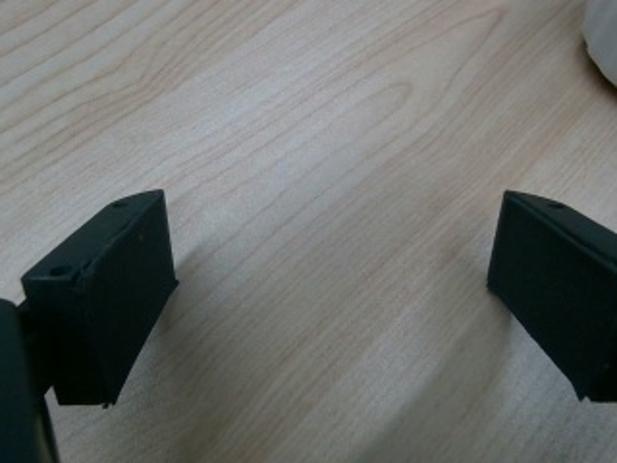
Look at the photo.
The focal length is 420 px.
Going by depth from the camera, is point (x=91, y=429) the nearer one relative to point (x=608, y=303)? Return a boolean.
False
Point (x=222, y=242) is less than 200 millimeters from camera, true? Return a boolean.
True
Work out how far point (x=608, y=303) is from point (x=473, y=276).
39 millimeters
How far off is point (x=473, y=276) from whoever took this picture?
104 millimeters
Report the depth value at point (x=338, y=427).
90 millimeters
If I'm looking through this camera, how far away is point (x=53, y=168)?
114 millimeters
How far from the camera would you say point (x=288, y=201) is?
111 millimeters
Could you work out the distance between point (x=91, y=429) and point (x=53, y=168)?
69 millimeters
